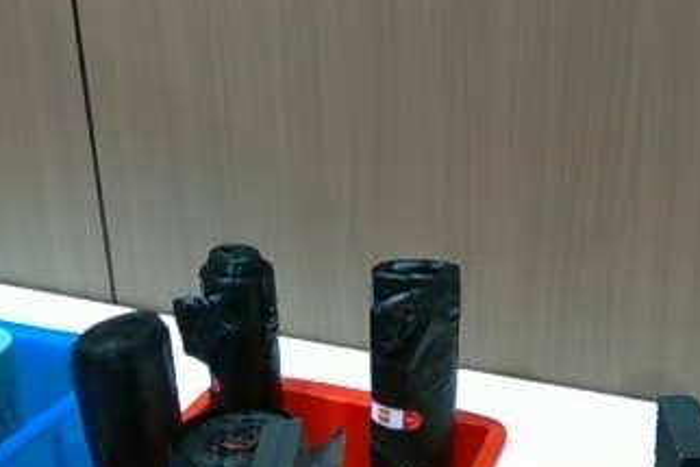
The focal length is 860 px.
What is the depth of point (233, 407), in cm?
45.9
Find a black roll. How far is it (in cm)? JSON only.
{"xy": [416, 294], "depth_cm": 41.8}
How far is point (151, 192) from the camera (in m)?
0.697
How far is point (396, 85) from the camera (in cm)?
60.5
